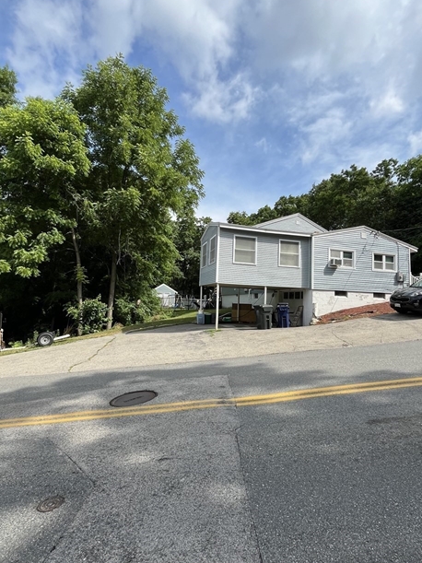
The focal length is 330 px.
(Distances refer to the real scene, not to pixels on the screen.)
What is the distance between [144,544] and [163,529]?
0.52ft

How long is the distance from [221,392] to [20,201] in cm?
1461

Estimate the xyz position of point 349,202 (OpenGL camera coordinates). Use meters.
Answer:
(14.52, 8.29, -34.30)

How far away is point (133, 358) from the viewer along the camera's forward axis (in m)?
9.03

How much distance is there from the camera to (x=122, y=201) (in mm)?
15458

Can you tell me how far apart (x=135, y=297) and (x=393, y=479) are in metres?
17.9

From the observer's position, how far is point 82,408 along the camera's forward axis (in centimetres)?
473

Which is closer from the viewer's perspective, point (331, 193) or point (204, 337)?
point (204, 337)

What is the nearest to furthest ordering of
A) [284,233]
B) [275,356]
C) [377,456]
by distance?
1. [377,456]
2. [275,356]
3. [284,233]

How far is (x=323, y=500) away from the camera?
7.77 feet

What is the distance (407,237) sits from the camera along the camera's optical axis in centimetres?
2956

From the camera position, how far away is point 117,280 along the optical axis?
19224 millimetres

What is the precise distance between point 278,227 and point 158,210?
30.1 ft

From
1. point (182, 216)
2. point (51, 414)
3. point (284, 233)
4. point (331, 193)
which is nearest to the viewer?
point (51, 414)

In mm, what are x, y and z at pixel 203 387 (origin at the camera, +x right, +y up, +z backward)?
(-121, -1712, -5388)

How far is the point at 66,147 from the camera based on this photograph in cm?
1469

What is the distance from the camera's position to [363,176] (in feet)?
115

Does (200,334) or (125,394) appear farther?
(200,334)

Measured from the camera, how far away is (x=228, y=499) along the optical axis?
245 centimetres

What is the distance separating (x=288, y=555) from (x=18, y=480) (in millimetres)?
2337

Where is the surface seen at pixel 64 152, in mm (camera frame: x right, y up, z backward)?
(-6393, 5667, -14801)

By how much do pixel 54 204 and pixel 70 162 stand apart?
2092 millimetres

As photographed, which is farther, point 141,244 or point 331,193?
point 331,193
